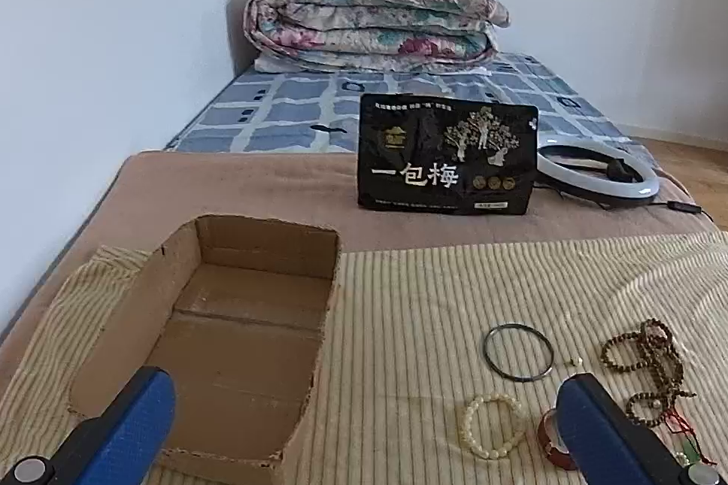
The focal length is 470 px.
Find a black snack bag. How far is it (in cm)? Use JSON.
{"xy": [447, 153], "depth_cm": 58.5}
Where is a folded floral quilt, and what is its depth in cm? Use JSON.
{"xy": [370, 15], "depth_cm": 118.6}
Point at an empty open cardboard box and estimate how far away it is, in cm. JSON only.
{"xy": [238, 347], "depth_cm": 40.3}
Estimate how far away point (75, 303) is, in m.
0.44
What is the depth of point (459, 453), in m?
0.33
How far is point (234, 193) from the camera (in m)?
0.65
